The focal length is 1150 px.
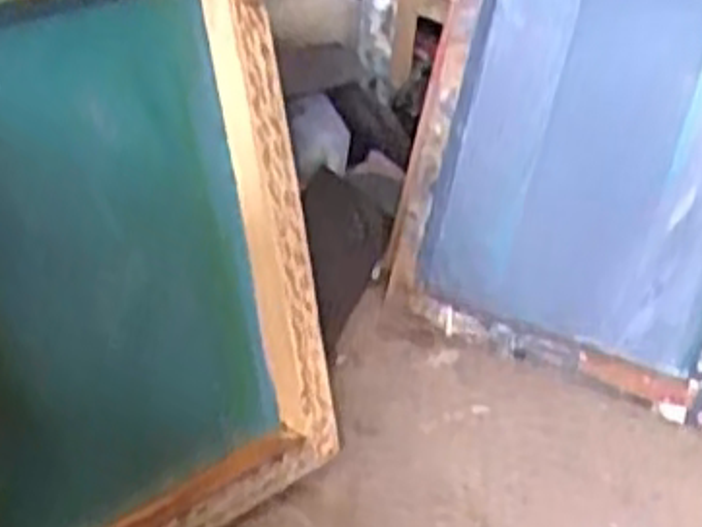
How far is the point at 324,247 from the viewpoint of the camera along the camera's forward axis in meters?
1.252

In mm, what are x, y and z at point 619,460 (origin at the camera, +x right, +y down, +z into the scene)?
(242, 178, 1042)

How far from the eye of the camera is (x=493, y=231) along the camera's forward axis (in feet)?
4.297

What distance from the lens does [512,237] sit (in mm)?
1306

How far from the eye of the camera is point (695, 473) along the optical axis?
102.8 centimetres

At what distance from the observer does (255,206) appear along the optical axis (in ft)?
3.043

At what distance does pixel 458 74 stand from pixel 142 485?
20.99 inches

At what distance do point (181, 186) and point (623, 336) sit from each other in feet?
1.633

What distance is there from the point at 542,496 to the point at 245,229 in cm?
34.5

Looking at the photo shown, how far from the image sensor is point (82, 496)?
32.89 inches

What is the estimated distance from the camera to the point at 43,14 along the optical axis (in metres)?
0.772

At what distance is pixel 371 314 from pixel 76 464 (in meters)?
0.437

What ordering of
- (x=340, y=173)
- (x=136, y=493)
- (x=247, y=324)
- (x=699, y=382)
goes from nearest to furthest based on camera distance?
1. (x=136, y=493)
2. (x=247, y=324)
3. (x=699, y=382)
4. (x=340, y=173)

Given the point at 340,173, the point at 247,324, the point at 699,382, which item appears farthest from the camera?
the point at 340,173

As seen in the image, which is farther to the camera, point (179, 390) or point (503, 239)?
point (503, 239)

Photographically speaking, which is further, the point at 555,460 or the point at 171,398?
the point at 555,460

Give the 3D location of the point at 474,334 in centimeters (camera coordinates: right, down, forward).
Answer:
(12.4, 7.2, 117.3)

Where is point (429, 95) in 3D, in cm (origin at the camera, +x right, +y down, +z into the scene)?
(8.1, -17.3, 121.5)

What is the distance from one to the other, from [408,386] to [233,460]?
247 millimetres

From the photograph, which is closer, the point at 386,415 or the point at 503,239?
the point at 386,415

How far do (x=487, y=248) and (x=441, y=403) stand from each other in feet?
0.869

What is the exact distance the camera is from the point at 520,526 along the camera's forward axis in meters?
0.955

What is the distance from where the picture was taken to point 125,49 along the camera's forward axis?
829 mm
